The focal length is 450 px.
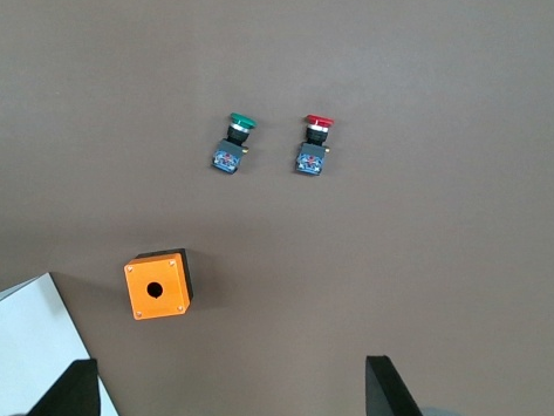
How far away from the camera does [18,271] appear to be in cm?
67.5

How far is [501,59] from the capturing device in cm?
62.1

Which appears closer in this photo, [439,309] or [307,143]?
[307,143]

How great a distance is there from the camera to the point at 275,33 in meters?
0.618

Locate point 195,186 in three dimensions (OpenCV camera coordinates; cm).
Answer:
(-11.9, -3.1, 65.3)

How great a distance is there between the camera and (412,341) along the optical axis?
0.688 m

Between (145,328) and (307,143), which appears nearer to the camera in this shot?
(307,143)

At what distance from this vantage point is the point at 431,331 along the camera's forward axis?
26.98 inches

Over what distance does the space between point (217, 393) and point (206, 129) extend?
1.327 feet

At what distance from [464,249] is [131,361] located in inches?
20.81

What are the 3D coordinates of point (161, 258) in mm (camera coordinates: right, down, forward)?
(-161, 70, 624)

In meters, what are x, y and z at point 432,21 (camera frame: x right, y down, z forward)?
(0.211, -0.253, 0.614)

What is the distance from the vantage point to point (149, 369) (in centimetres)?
69.9

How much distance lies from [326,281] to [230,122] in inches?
10.66

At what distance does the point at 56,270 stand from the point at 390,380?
656mm

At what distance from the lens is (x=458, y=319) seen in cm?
68.2

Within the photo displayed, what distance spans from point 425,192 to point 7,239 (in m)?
0.622

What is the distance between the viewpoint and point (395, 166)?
0.646 m

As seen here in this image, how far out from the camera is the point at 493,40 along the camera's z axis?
2.025 feet

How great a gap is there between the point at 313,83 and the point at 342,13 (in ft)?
0.332

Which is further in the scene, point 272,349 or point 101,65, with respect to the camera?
point 272,349
